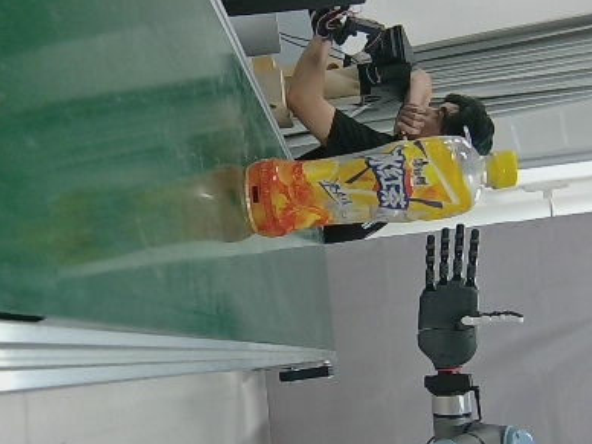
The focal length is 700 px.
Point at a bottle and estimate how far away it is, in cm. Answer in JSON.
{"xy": [434, 177], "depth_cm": 57.0}
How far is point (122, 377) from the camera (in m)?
0.271
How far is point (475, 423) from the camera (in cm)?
128.6
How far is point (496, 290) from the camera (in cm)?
166.1
